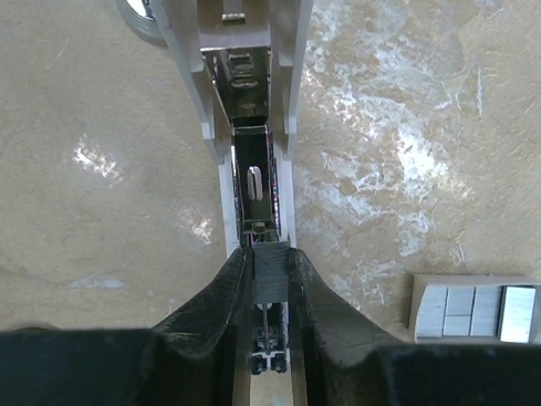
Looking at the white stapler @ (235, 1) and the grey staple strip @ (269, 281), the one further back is the grey staple strip.
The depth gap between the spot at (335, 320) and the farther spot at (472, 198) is 10.6 cm.
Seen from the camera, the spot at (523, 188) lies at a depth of 19.0 cm.
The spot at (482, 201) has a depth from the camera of 19.1 cm.
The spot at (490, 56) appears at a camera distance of 18.0 cm.
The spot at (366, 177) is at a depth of 18.7 cm.
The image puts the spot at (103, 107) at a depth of 18.0 cm.
